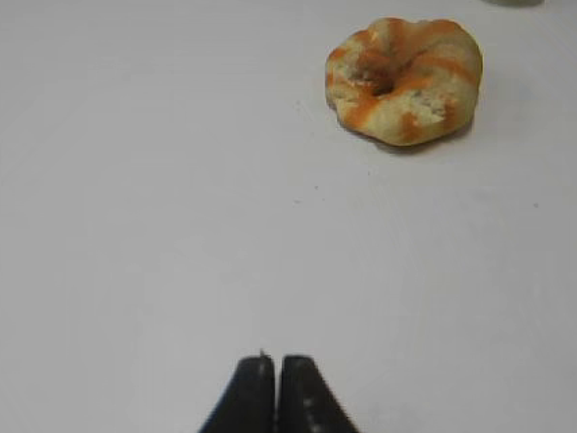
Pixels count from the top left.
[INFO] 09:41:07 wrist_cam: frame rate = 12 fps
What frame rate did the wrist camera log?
12 fps
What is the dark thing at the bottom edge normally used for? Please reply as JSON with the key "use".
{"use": "gripping and picking up objects"}
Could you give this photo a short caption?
Striped ring-shaped pastry on a pale surface
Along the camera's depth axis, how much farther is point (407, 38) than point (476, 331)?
4.0 inches
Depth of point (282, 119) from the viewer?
16.9 inches
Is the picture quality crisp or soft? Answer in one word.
Soft
